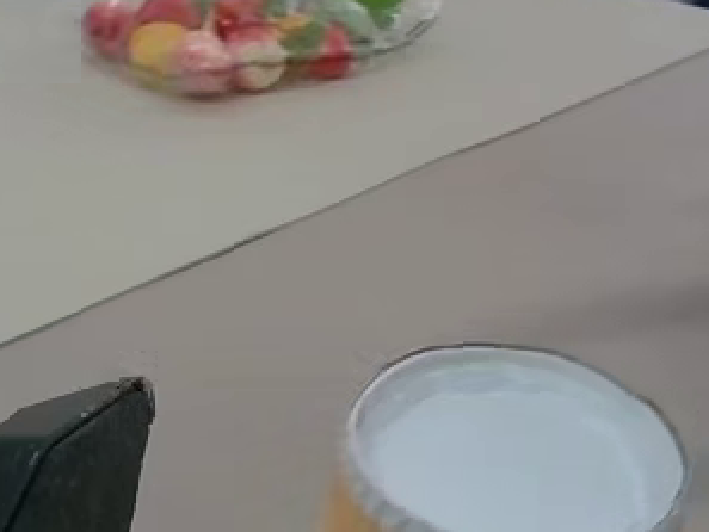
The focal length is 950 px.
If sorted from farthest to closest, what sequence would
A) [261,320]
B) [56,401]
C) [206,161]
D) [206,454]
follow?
[206,161], [261,320], [206,454], [56,401]

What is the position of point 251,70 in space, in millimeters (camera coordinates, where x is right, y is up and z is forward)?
(-56, 106, 529)

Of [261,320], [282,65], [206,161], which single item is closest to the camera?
[261,320]

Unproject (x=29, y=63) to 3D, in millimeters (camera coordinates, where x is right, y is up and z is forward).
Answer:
(-187, 116, 562)

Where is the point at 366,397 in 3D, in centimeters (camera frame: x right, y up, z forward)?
(0.2, -2.1, 14.9)

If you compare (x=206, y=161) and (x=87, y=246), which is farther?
(x=206, y=161)

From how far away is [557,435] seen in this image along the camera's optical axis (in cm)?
14.2

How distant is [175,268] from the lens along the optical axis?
1.168 feet

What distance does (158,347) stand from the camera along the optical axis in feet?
1.011

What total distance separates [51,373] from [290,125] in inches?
9.32

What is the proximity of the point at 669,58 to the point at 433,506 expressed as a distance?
1.917ft

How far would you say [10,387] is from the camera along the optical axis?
0.937 feet

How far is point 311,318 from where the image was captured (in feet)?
1.080

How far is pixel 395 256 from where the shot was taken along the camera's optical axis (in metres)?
0.373

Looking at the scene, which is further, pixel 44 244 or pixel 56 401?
pixel 44 244

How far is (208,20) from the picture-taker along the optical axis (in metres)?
0.533

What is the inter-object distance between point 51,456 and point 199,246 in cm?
29.8

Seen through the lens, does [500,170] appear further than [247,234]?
Yes

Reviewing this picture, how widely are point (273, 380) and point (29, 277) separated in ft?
0.355

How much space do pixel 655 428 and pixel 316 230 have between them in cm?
25.4

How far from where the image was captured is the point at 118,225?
384 mm

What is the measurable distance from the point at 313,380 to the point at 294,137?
0.213 meters

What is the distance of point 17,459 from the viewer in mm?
75
